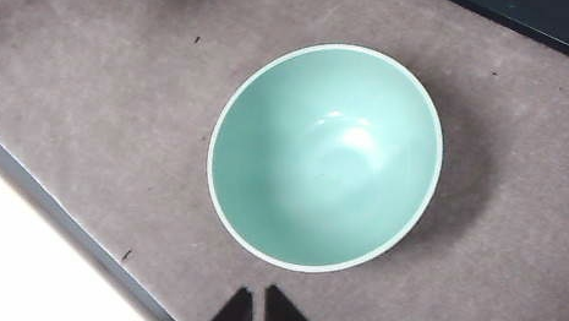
<question>Does a 20 cm opening suffice to grasp the bowl seen at column 326, row 157 across its width? Format: JSON</question>
<answer>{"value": true}</answer>
